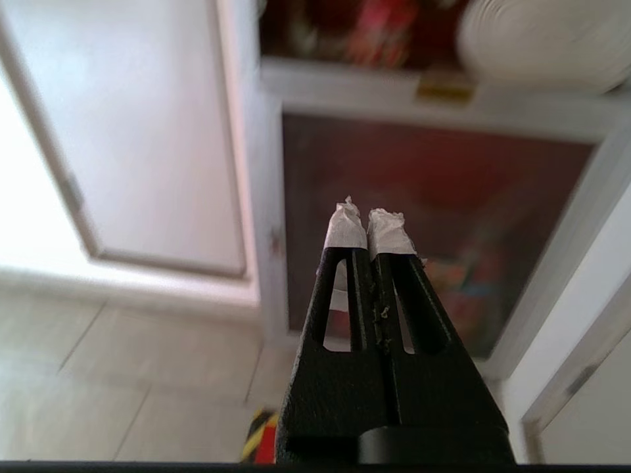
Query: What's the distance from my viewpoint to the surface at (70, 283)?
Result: The surface at (70, 283) sits about 60.8 inches away.
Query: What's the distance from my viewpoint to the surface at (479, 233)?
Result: The surface at (479, 233) sits about 33.5 inches away.
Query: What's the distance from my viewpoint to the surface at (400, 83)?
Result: The surface at (400, 83) sits about 27.1 inches away.
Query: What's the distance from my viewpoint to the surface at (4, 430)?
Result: The surface at (4, 430) sits about 47.7 inches away.
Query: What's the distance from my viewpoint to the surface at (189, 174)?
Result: The surface at (189, 174) sits about 46.2 inches away.
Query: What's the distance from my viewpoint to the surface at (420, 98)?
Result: The surface at (420, 98) sits about 27.6 inches away.
